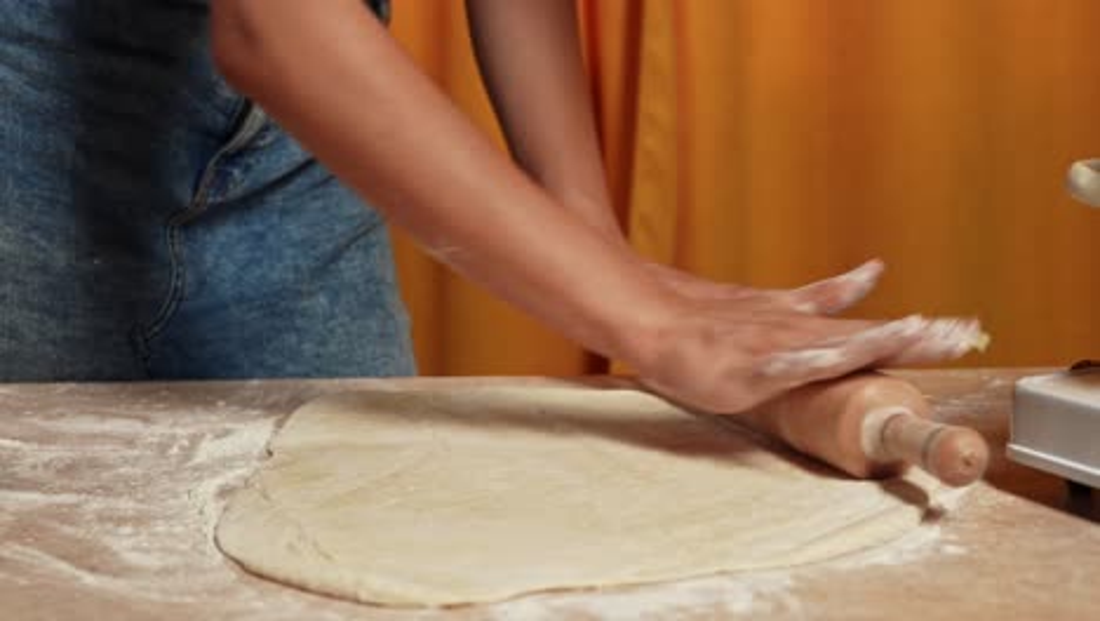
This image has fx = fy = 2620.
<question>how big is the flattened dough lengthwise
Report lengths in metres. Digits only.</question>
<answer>0.35</answer>
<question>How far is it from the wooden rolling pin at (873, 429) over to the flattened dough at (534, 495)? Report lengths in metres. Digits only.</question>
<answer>0.18</answer>
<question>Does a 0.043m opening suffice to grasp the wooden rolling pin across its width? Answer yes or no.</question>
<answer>no</answer>
